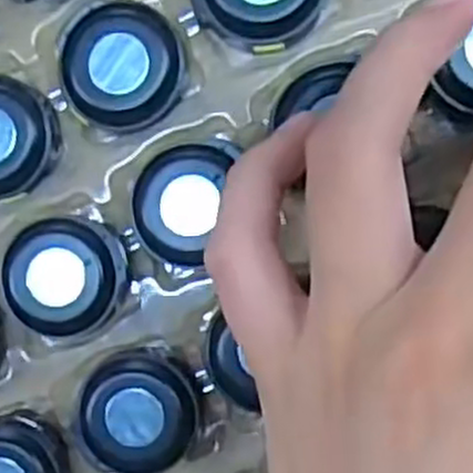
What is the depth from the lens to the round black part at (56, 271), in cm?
20.2
